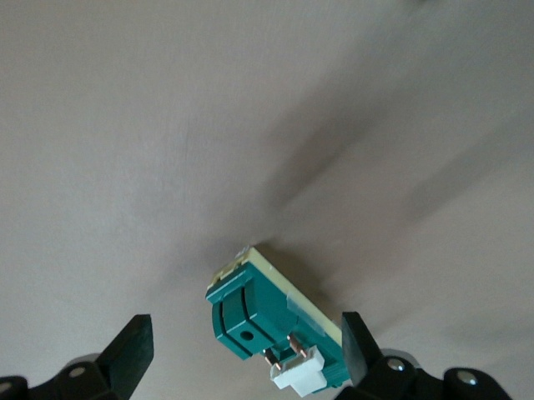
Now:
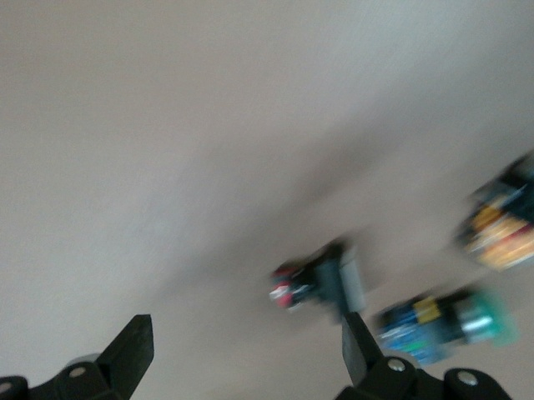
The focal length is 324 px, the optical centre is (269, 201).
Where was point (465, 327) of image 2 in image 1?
out of view
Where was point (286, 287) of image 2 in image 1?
out of view
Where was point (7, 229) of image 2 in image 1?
out of view
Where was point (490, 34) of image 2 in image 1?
out of view
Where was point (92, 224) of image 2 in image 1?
out of view
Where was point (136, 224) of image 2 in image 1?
out of view
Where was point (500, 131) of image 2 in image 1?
out of view
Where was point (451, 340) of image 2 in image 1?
out of view
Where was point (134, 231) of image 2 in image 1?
out of view
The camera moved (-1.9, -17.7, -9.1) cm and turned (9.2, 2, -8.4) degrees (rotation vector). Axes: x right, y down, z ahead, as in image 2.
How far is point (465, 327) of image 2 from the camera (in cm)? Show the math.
Match in image 1: out of view, so can't triangulate
Depth ≈ 21.6 cm
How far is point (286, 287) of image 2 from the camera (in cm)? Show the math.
Match in image 1: out of view, so can't triangulate
Depth ≈ 24.0 cm
